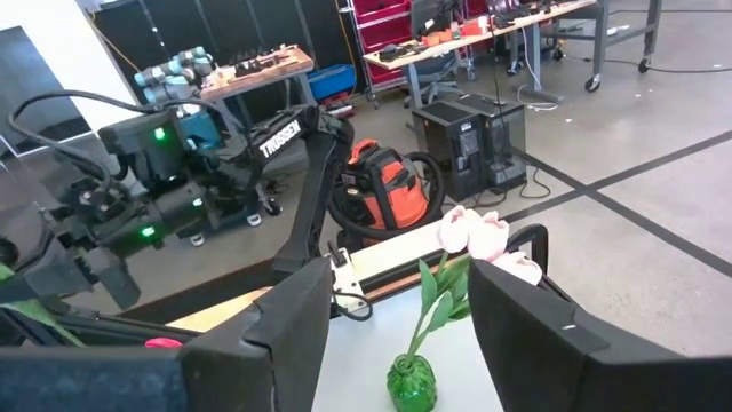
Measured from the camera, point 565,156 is 252.9 cm away.
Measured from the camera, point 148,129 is 37.3 cm away.
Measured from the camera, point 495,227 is 31.6 cm away.
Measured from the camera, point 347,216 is 195.3 cm away.
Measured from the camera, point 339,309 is 65.3 cm away.
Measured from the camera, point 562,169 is 239.6 cm away.
